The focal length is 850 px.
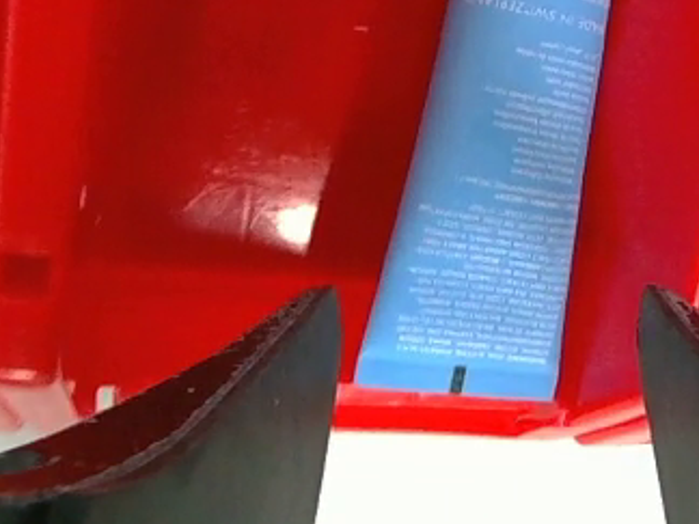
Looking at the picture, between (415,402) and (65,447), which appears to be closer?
(65,447)

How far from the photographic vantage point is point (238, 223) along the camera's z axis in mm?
204

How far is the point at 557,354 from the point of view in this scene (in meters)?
0.185

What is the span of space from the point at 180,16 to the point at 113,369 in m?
0.075

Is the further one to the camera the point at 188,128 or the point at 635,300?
the point at 188,128

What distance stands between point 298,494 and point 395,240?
66mm

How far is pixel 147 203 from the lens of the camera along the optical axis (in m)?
0.200

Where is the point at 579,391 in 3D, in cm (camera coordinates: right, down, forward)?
(5.1, 2.9, 18.4)

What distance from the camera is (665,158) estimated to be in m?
0.155

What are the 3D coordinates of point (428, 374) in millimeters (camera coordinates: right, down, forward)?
(17, 24, 181)

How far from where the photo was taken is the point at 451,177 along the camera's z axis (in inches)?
6.61

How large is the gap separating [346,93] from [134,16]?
4.8 centimetres

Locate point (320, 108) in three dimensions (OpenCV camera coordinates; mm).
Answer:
(-6, -35, 197)

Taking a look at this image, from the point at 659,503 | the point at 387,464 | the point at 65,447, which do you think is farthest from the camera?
the point at 659,503

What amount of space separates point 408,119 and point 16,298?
10.2cm

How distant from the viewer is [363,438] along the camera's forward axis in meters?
0.240

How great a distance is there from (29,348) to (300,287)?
0.089 metres

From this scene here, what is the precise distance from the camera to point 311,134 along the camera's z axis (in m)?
0.199

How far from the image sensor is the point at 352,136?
7.89 inches

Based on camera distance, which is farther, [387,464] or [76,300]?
[387,464]

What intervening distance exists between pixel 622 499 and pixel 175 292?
15.7 cm

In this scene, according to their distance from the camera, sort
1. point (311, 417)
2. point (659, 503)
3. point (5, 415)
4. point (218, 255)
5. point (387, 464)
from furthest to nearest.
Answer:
point (659, 503) → point (387, 464) → point (218, 255) → point (5, 415) → point (311, 417)

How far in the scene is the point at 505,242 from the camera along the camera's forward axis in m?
0.172
